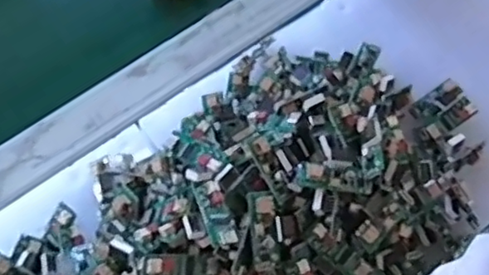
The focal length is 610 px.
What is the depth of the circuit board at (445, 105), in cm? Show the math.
Edges: (423, 125), (467, 95)
Real span ≈ 3.5 cm
Span in the image = √((467 - 423)² + (125 - 95)²) = 53 px
Distance from the camera = focal length · real span / span in the image = 610 · 3.5 / 53 = 40.3 cm
